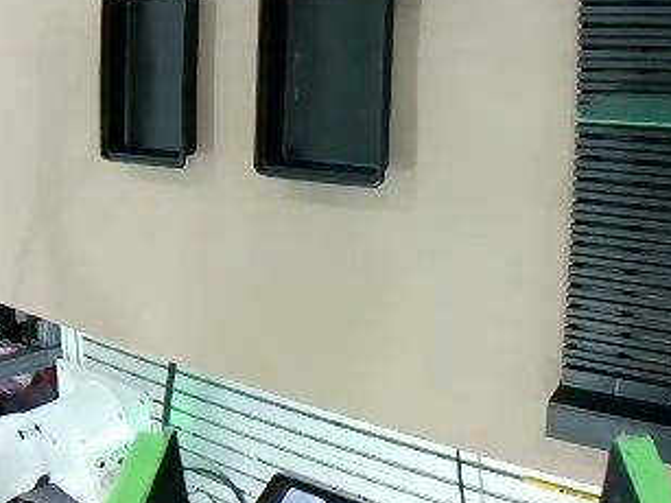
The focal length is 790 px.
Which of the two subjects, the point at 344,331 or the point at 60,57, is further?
the point at 60,57

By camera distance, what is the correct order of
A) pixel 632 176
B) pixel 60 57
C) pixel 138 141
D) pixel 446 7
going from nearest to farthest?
1. pixel 632 176
2. pixel 446 7
3. pixel 138 141
4. pixel 60 57

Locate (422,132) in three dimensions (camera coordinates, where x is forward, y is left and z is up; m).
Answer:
(0.642, -0.072, 0.099)

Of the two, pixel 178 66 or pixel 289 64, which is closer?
pixel 289 64

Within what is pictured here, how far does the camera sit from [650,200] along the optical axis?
1.699ft

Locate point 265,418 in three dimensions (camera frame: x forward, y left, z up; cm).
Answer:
(99.9, 9.2, -21.7)

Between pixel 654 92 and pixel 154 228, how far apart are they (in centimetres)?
56.0

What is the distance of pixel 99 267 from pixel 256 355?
0.869 ft

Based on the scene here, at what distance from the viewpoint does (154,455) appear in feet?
0.420

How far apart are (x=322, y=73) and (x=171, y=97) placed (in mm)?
203

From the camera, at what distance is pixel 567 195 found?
57.7 centimetres

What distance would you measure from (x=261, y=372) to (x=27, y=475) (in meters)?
0.477

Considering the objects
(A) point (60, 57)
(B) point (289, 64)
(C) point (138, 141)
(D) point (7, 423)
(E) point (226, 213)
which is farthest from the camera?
(D) point (7, 423)

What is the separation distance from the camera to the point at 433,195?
646mm

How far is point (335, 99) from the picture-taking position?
0.686 metres

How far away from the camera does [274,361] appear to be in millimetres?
782

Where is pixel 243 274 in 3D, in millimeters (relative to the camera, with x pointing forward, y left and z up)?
(787, 93, -23)

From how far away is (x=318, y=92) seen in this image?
697 mm

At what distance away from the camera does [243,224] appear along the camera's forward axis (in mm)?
776

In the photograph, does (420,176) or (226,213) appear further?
(226,213)

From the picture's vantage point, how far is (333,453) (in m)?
0.938

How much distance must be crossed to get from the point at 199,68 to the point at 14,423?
61.9cm

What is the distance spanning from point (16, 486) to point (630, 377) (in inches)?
33.61
